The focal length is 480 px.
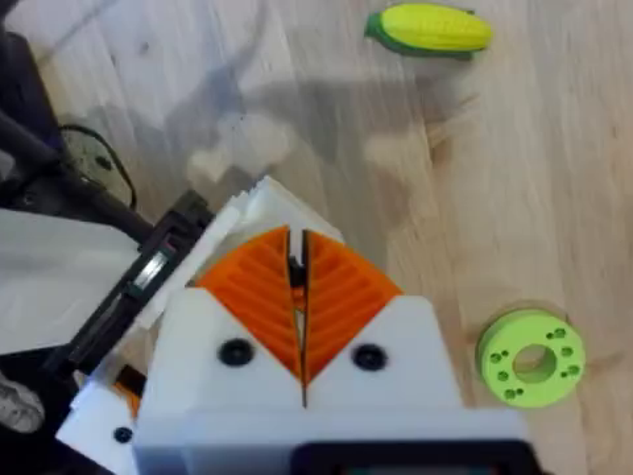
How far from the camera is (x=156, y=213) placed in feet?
1.317

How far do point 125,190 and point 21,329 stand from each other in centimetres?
23.6

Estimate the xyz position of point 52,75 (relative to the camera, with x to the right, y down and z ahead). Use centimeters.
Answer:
(-20.9, -12.8, 37.0)

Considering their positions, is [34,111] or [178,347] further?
[34,111]

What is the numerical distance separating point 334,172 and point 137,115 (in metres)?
0.165

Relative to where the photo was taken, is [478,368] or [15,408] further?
[15,408]

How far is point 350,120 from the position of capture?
15.24 inches

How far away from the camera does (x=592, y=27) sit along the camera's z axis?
374mm

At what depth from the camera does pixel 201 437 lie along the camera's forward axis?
0.103 m

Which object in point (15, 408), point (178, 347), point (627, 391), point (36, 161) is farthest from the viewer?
point (15, 408)

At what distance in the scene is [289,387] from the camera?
0.401ft

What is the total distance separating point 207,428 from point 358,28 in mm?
338

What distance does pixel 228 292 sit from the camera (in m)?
0.163

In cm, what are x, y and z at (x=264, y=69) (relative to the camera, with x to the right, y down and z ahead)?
(-4.1, -13.2, 37.5)

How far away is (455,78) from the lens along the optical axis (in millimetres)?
381

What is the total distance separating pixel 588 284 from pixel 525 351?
0.080m

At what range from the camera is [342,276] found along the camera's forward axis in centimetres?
17.3
